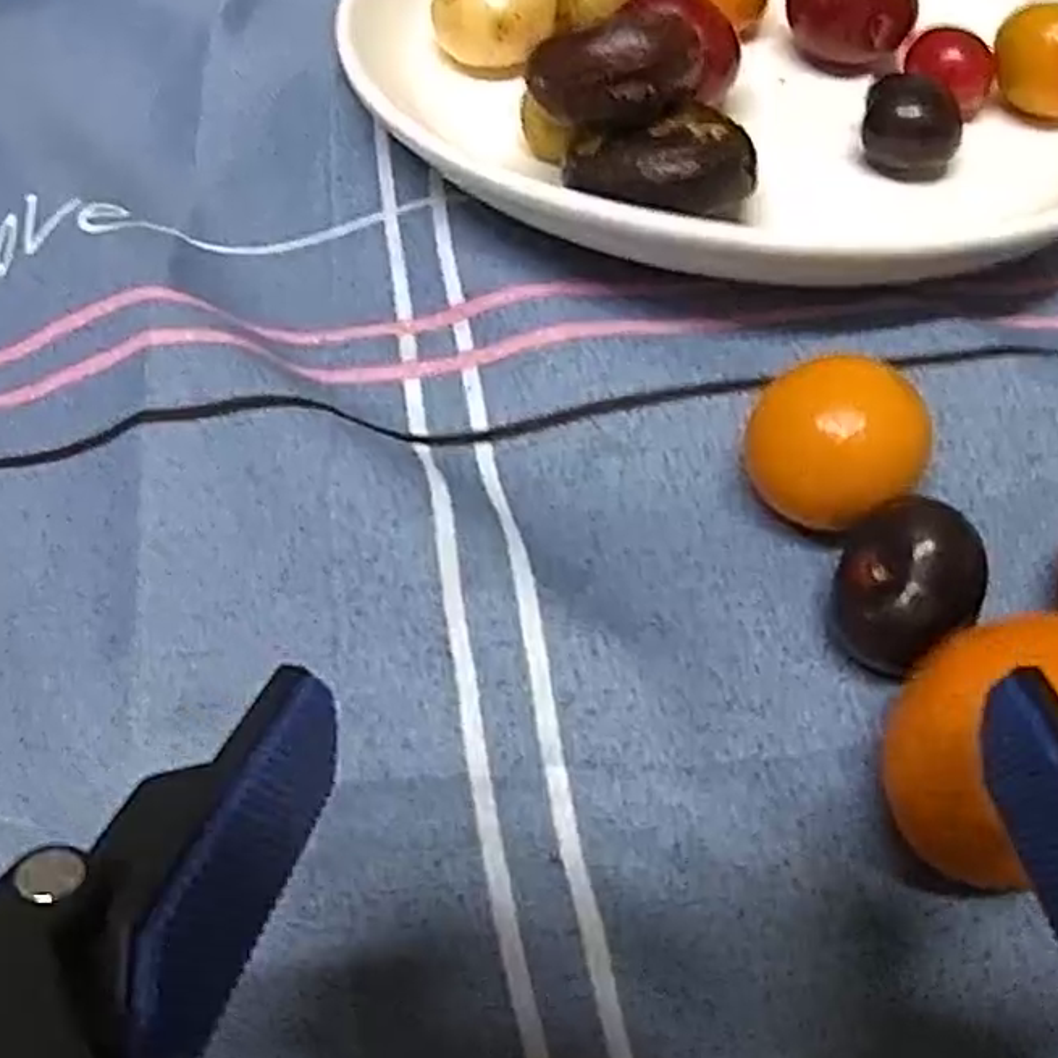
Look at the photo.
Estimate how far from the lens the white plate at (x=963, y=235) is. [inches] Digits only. 8.0
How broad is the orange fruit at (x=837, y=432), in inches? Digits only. 1.4
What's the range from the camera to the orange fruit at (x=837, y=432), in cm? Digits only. 18.1
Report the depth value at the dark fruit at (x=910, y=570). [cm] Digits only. 16.7
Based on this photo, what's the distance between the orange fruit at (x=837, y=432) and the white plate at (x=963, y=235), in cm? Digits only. 5.7
